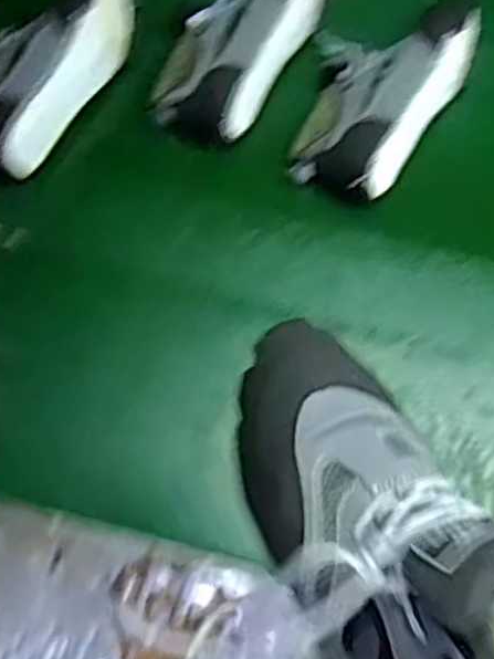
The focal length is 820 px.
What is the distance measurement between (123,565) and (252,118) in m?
0.484

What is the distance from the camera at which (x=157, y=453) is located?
0.794m

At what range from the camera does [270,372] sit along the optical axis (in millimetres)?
479

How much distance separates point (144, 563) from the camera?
2.441 feet

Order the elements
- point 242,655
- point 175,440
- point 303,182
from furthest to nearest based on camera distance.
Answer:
point 303,182, point 175,440, point 242,655

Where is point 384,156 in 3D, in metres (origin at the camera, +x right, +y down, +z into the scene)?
(0.142, -0.179, 0.835)

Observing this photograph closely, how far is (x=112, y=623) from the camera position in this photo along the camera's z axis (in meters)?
0.733

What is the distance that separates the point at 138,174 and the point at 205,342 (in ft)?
0.703

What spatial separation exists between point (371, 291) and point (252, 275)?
12.6 centimetres

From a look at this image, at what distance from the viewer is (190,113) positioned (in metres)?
0.878

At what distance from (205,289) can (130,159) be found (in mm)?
183

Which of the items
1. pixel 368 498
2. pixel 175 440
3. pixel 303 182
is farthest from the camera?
pixel 303 182

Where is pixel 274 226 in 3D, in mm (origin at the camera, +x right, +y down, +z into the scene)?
(30, -112, 877)

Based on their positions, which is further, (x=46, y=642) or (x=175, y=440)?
(x=175, y=440)

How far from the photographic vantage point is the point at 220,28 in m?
0.893

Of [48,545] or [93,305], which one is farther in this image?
[93,305]

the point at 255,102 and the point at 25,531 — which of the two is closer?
the point at 25,531

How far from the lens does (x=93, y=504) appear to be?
76.5cm

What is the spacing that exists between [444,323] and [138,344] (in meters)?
0.319

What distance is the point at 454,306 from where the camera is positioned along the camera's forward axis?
86.1 cm

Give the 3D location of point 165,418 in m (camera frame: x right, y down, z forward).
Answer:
(-0.080, 0.086, 0.808)

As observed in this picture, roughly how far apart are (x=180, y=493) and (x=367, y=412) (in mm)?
379

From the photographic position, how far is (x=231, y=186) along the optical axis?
2.965 ft
